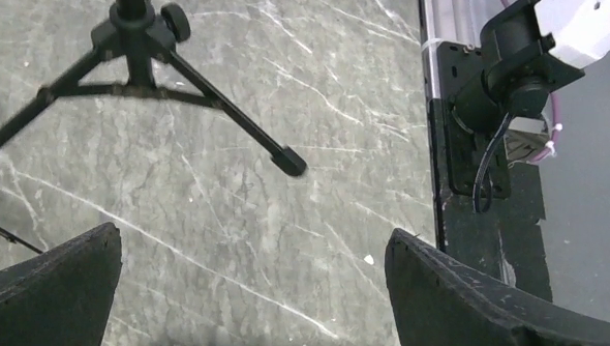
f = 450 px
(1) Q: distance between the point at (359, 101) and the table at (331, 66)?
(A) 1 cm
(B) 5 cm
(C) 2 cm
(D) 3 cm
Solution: (B)
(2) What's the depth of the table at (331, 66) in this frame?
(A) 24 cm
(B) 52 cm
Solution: (B)
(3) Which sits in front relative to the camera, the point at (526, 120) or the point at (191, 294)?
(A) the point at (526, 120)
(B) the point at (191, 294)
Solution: (B)
